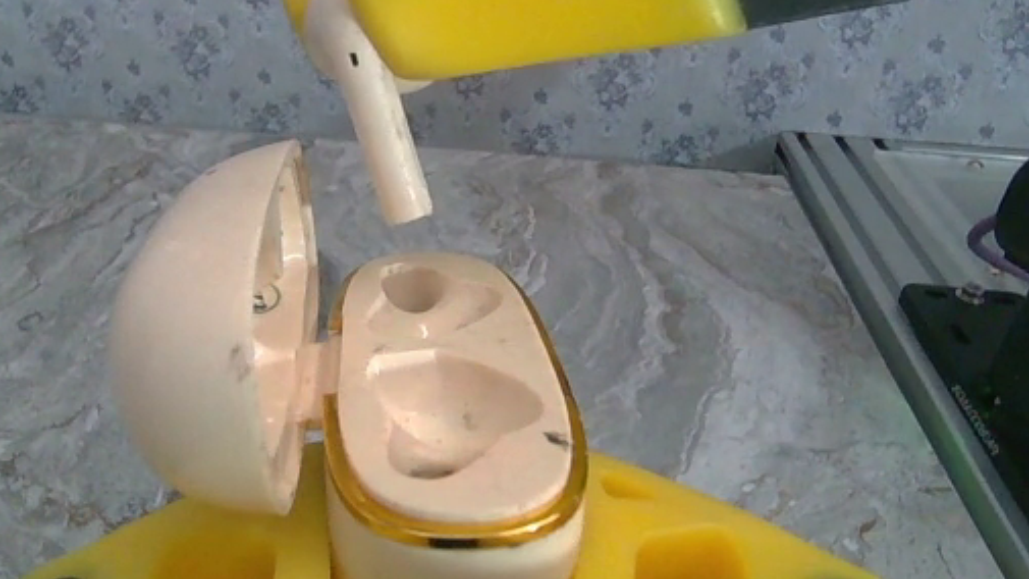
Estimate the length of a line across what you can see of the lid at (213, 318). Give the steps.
Actual span ≈ 3.0 cm
Edges: (210, 501), (216, 167)
Span in pixels = √((216 - 210)² + (501 - 167)²) = 334 px
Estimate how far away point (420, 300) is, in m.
0.083
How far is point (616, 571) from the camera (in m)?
0.063
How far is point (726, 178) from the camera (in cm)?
56.7
